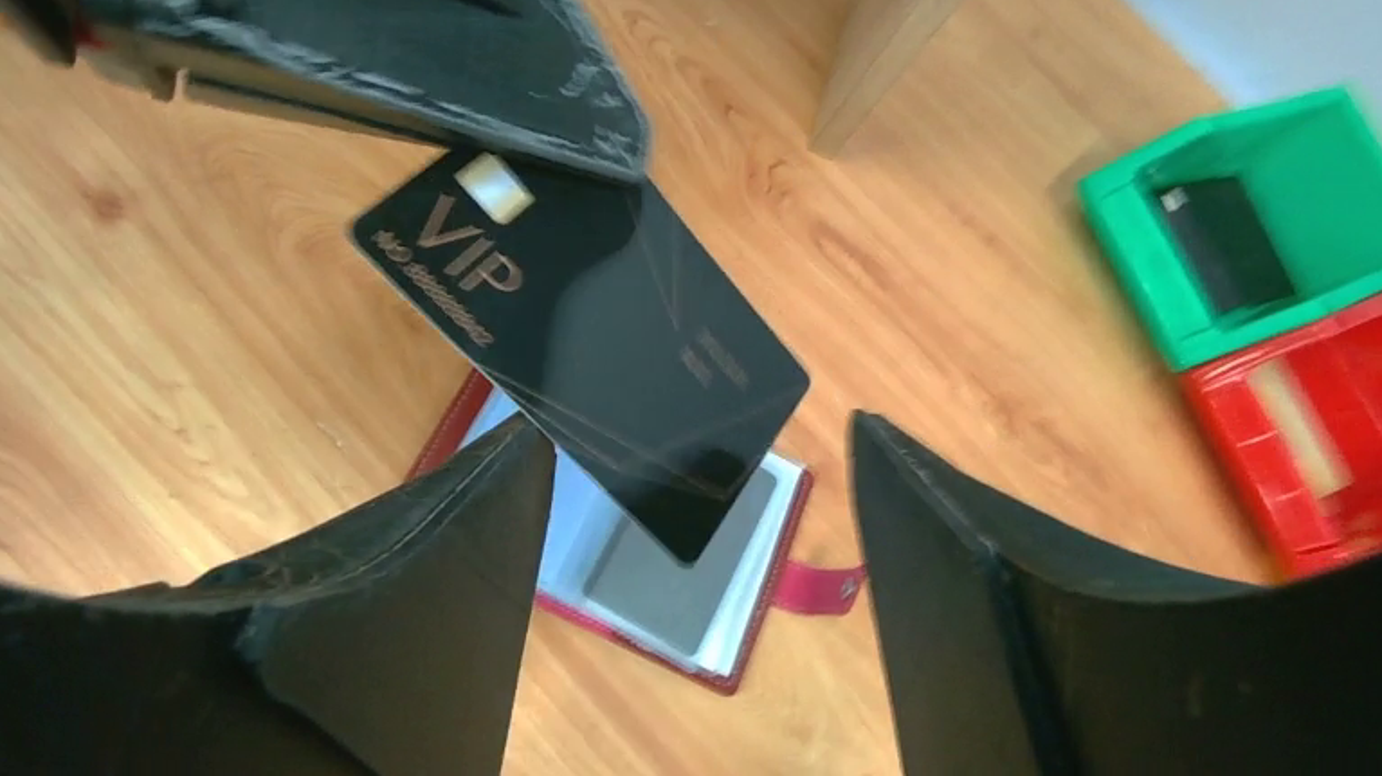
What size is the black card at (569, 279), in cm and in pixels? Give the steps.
Real size ≈ 8.2 cm
Endpoints: (445, 155), (756, 466)
Size in the image = √((756 - 445)² + (466 - 155)²) = 440 px
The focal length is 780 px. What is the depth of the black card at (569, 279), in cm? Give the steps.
Distance = focal length · real size / size in the image = 780 · 8.2 / 440 = 14.5 cm
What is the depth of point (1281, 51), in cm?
54.0
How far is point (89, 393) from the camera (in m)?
0.285
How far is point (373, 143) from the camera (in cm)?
35.2
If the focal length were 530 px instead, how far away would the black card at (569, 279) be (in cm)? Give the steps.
Distance = focal length · real size / size in the image = 530 · 8.2 / 440 = 9.9 cm
